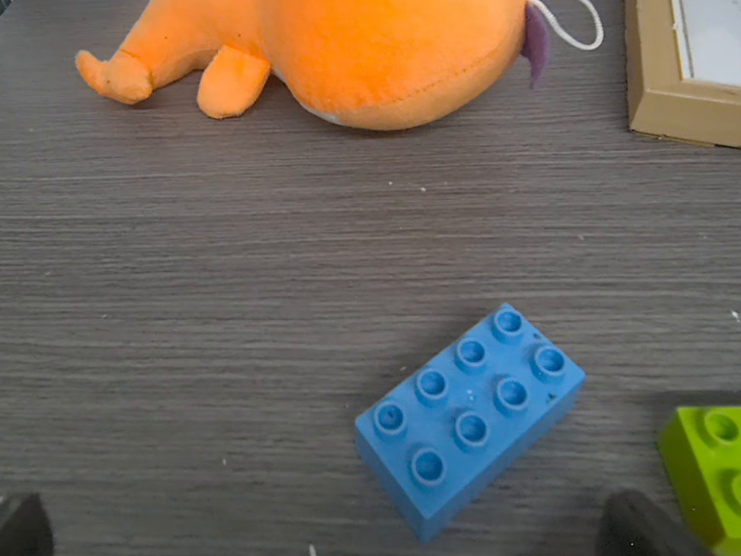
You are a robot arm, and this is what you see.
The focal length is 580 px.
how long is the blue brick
around 6.5cm
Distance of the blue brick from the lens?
around 16.0cm
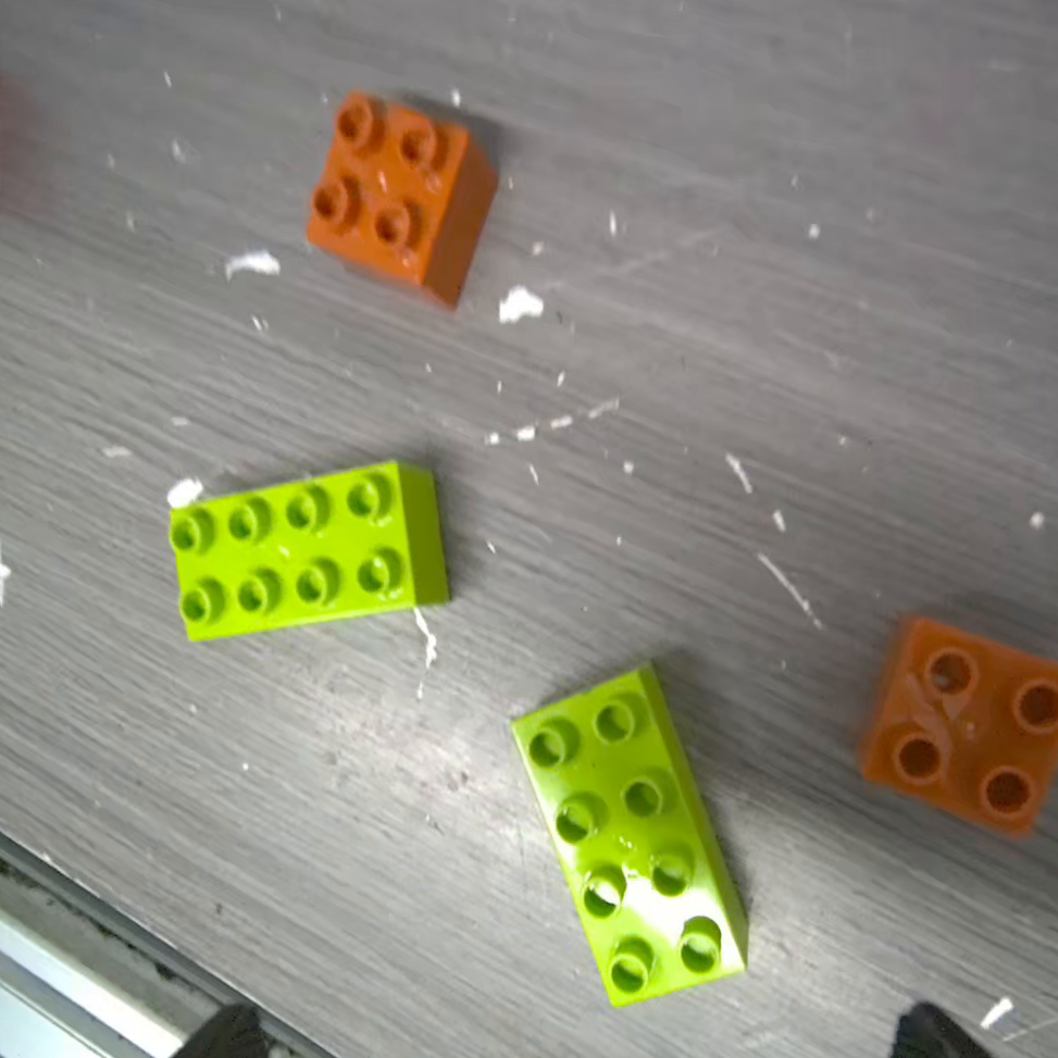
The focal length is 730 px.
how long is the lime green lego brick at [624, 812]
around 6.2cm
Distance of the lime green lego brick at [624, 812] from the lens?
around 15.4cm
